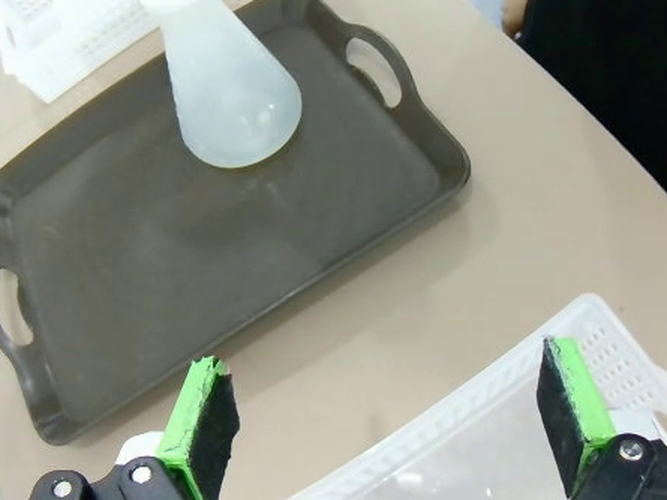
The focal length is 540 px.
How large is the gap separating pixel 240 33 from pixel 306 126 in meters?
0.110

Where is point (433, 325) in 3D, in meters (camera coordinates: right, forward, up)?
(0.068, 0.367, -0.052)

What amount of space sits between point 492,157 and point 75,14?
1.440 ft

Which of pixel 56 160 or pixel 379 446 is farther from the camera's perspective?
pixel 56 160

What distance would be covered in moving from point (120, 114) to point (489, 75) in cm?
34.3

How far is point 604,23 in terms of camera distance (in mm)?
409

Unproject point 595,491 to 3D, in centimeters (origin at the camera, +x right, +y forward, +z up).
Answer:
(4.2, 7.5, -4.0)

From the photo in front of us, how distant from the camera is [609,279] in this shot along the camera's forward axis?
35.3cm

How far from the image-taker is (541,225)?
0.379 meters

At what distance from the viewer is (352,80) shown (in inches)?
17.96

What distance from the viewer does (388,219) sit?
1.312 feet

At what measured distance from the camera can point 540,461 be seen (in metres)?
0.316

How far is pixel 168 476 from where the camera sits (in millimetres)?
91

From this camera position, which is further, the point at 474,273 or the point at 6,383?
the point at 6,383

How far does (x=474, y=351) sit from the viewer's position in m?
0.355

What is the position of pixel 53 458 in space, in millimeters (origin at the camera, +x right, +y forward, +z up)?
(-229, 379, -169)

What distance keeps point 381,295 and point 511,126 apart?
0.175m

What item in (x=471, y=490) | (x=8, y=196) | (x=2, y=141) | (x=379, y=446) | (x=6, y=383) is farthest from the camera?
(x=2, y=141)

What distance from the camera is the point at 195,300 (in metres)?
0.403

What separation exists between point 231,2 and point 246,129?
0.223 m

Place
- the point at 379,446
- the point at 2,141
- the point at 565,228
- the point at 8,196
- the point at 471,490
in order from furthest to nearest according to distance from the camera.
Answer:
the point at 2,141
the point at 8,196
the point at 565,228
the point at 471,490
the point at 379,446

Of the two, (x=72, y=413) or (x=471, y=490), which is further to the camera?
(x=72, y=413)

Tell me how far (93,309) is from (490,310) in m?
0.311
